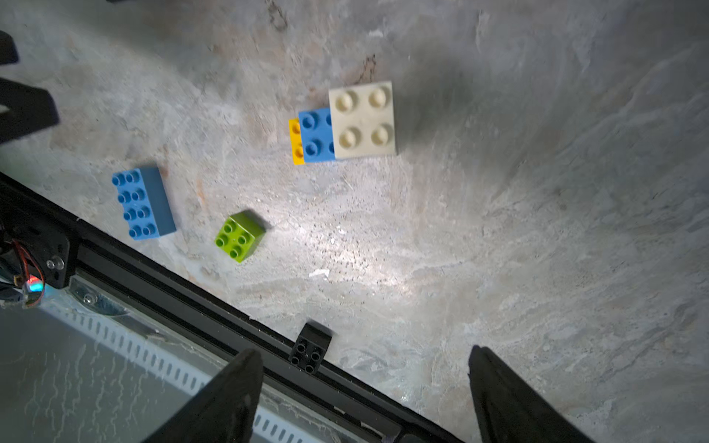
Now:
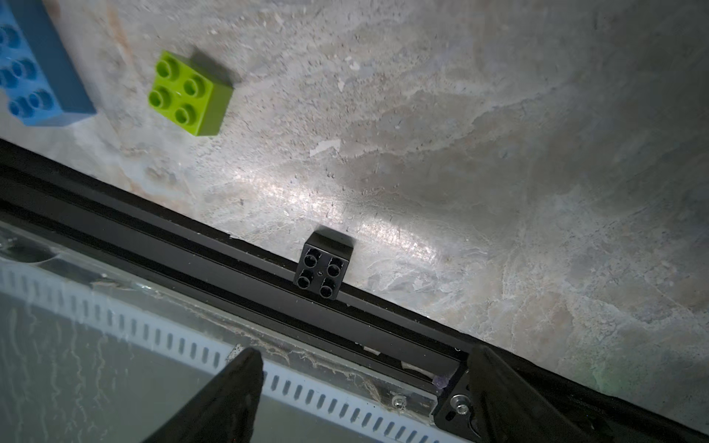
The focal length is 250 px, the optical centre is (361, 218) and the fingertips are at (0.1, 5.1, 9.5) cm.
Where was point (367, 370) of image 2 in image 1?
[335, 424]
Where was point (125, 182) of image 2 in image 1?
[185, 273]
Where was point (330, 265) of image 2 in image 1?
[314, 352]
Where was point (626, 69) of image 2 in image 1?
[502, 258]
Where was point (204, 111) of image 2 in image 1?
[247, 250]
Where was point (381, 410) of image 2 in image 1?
out of view
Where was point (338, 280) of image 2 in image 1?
[318, 361]
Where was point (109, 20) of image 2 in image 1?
[196, 184]
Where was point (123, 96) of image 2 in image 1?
[195, 224]
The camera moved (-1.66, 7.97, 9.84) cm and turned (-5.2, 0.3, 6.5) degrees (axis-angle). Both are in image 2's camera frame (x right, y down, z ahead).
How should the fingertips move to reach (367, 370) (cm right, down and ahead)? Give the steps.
Match in image 1: (335, 424)
Lens distortion: small, but non-square pixels can throw off triangulation
Depth ≈ 21.6 cm
Right of the camera ≈ 0.6 cm
Down from the camera ≈ 12.3 cm
Offset = (right, down, depth) - fingertips = (0.6, 12.3, 21.6) - (0.1, 5.1, 9.5) = (0.5, 7.2, 12.1) cm
If I closed now, would that point be between the fingertips? no
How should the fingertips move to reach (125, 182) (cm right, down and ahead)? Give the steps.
Match in image 1: (185, 273)
Lens distortion: small, but non-square pixels can throw off triangulation
Depth ≈ 18.5 cm
Right of the camera ≈ -17.6 cm
Down from the camera ≈ -2.5 cm
Offset = (right, down, depth) - fingertips = (-17.6, -2.5, 18.5) - (0.1, 5.1, 9.5) = (-17.7, -7.6, 9.0) cm
If I closed now, would that point be between the fingertips? no
